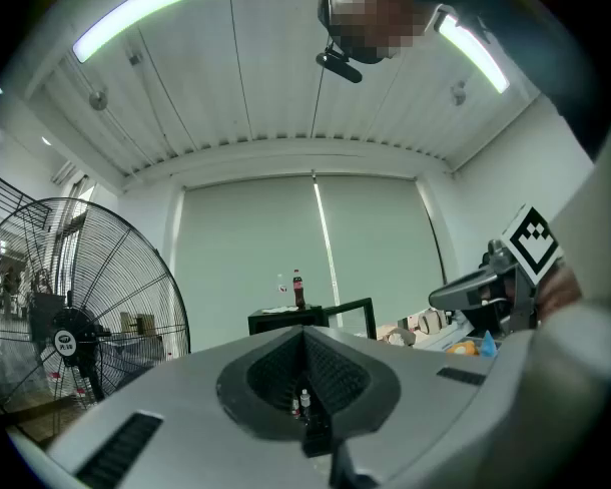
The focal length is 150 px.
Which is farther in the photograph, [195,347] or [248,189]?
[248,189]

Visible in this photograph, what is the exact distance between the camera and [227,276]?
1.506 metres

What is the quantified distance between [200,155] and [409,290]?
324.4 centimetres

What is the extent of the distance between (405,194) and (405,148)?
82.4 centimetres

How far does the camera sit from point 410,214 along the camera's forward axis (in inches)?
77.74

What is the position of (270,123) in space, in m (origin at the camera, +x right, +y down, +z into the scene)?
(-0.412, -1.485, 1.546)

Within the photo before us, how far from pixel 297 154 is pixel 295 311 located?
6.014 feet

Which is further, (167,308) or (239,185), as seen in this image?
(239,185)

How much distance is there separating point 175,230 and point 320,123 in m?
2.286

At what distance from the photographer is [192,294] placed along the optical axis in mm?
1397

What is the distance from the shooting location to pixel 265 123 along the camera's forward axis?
1.529m

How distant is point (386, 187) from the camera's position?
2.066 m

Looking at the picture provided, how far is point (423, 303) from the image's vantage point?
1620 millimetres

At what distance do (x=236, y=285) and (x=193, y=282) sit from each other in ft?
1.752

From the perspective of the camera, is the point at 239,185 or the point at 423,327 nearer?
the point at 423,327

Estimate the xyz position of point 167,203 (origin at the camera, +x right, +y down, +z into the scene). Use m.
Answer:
(-1.744, -0.533, 1.481)

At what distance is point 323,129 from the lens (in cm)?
172.2

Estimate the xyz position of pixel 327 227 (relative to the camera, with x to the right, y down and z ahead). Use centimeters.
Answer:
(25.5, -19.7, 177.0)

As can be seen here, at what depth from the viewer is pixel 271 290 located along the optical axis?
1.511m

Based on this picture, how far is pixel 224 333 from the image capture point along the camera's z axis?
131.9 cm

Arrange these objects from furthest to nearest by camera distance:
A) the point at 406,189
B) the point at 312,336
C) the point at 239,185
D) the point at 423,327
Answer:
1. the point at 406,189
2. the point at 239,185
3. the point at 423,327
4. the point at 312,336

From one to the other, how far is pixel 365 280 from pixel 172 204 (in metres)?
2.583

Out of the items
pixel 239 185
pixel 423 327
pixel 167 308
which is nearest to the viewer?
pixel 167 308
